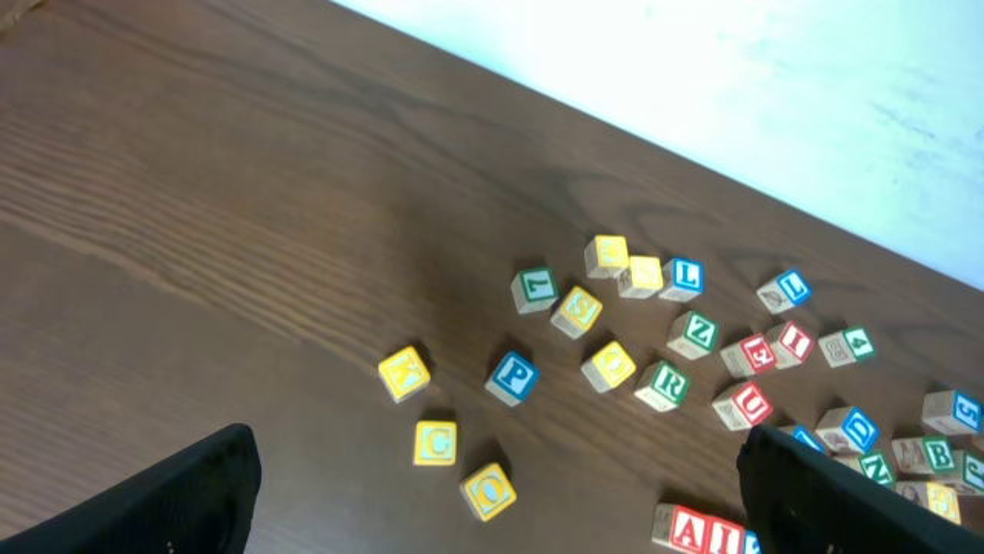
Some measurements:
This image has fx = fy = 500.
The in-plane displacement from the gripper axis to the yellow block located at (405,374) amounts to 68 millimeters left and 161 millimeters down.
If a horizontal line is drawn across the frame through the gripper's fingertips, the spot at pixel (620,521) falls below it.
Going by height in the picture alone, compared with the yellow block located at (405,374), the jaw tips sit lower.
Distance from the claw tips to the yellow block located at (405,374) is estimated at 295 millimeters.
